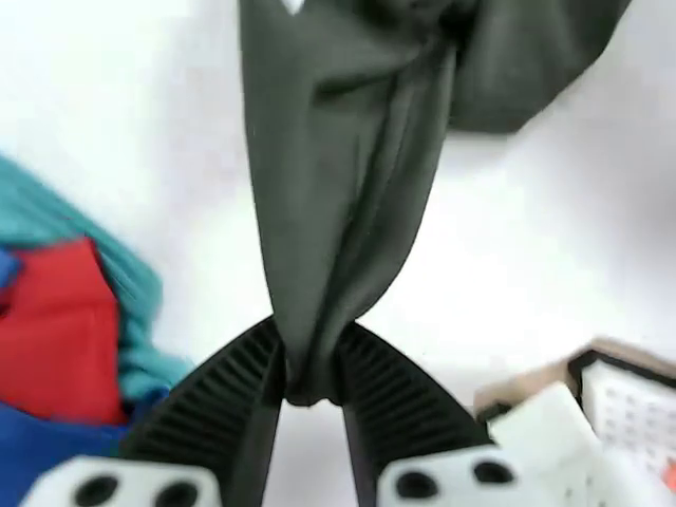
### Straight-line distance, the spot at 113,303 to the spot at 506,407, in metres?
Around 0.205 m.

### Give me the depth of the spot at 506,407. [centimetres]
Around 25.2 cm.

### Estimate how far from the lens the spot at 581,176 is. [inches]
Around 8.4 in.

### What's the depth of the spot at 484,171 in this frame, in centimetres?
Around 21.7 cm.

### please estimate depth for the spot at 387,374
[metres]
Around 0.104 m.

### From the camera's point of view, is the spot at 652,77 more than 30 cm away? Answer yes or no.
No.

